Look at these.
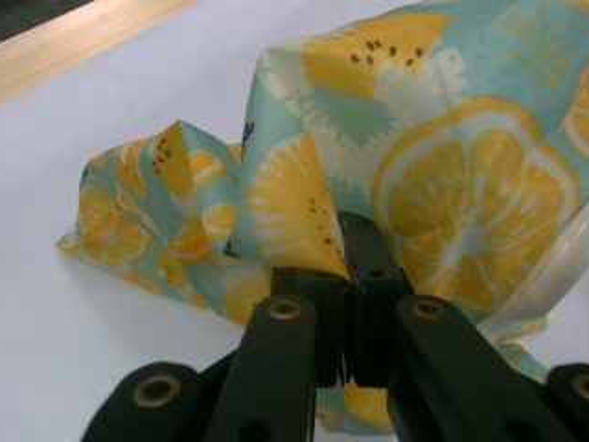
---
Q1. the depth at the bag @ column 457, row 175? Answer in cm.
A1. 9.5 cm

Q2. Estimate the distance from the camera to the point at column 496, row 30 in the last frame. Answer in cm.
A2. 9.1 cm

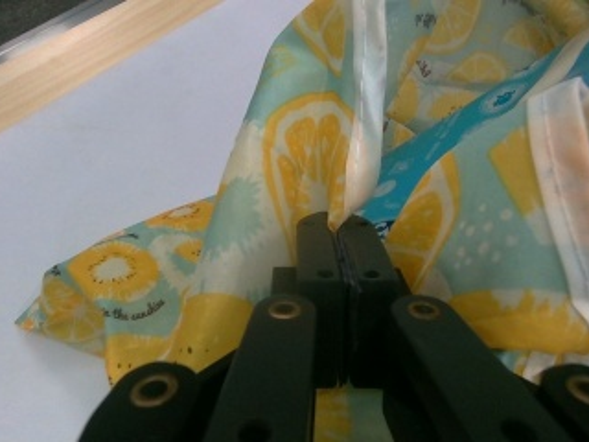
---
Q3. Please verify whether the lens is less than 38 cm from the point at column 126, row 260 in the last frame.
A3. Yes

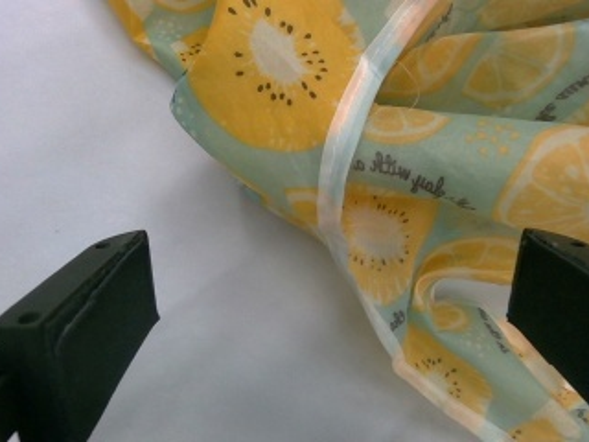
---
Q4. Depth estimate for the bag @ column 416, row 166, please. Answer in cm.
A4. 10.8 cm

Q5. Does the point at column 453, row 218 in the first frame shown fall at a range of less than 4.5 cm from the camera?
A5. No

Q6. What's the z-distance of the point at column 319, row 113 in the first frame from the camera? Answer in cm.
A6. 9.5 cm

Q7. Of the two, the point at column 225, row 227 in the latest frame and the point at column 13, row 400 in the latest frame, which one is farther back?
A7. The point at column 225, row 227 in the latest frame

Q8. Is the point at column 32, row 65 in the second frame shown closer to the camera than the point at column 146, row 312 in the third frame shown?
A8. No

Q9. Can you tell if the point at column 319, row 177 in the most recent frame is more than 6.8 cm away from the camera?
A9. Yes

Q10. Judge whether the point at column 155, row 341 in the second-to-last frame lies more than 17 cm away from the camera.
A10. Yes

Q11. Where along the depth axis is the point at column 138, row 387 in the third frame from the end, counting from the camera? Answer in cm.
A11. 5.8 cm

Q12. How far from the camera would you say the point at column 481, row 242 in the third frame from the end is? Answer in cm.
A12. 10.0 cm

